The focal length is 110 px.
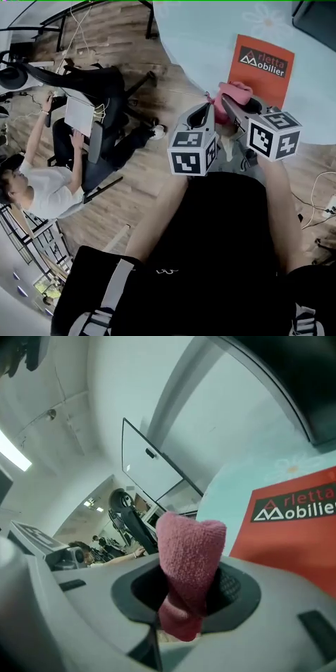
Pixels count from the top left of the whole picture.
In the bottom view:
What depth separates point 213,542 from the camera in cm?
6.0

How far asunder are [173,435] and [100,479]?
239.5 centimetres

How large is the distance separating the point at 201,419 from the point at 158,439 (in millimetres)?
647

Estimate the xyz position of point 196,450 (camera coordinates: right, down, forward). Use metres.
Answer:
(0.288, -0.560, 0.996)

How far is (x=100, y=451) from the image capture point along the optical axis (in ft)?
8.524

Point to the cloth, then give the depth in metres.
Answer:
(189, 547), 0.061 metres

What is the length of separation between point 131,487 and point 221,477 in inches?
105.87

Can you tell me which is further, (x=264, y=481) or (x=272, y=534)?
(x=264, y=481)

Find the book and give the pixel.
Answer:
(306, 526)

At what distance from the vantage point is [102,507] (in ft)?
13.315

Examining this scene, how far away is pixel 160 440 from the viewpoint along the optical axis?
121.1 centimetres

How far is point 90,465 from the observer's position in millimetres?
2493

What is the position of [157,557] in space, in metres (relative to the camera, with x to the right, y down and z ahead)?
(-0.010, 0.045, 0.085)

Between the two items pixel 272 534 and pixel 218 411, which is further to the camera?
pixel 218 411

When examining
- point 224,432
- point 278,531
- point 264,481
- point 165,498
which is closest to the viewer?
point 278,531

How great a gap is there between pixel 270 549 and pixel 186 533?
0.117 metres

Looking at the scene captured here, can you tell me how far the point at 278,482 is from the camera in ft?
0.532

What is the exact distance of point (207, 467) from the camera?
107.1cm

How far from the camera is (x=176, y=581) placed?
2.54 inches
